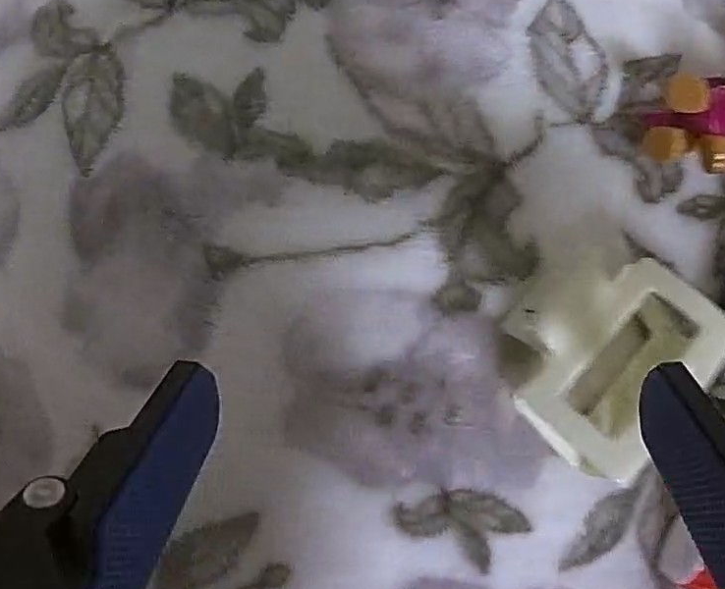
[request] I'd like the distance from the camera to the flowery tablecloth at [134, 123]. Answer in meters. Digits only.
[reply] 0.164
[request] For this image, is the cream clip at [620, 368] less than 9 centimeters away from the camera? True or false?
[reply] False.
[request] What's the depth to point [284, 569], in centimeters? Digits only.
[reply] 14.6
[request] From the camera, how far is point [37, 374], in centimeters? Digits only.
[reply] 15.1
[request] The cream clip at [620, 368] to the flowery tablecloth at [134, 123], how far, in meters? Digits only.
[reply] 0.150
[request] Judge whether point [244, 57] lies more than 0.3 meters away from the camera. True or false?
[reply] False.
